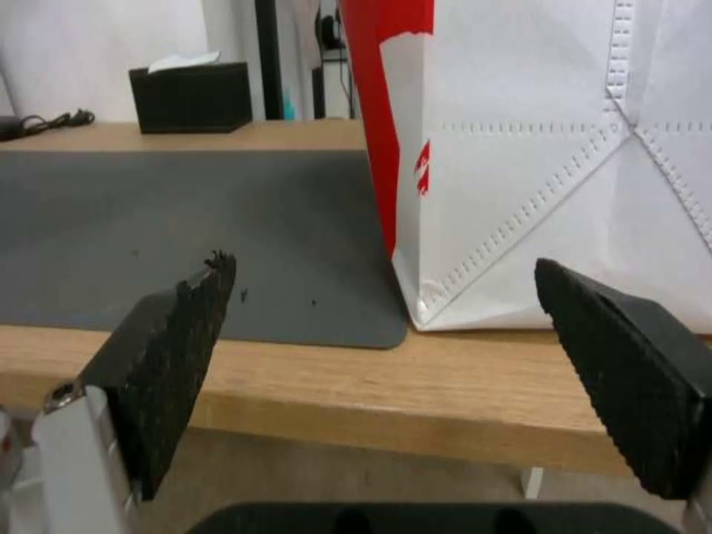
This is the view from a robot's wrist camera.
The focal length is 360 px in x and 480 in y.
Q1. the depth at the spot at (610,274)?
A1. 23.3 centimetres.

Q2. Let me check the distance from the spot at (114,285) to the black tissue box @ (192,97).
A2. 49.4 centimetres.

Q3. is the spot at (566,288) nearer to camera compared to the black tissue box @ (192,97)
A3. Yep.

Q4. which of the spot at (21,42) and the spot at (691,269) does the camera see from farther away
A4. The spot at (21,42).

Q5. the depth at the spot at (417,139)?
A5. 22.2 centimetres.

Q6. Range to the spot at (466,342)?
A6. 26.0 centimetres.

